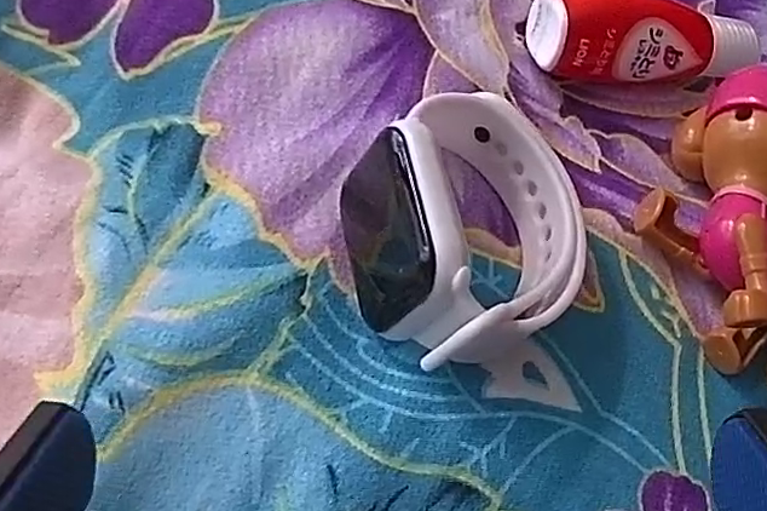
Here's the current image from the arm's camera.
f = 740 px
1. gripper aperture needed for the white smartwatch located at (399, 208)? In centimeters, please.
5.5
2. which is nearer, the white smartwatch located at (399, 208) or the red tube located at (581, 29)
white smartwatch
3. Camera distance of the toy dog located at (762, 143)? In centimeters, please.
16.7
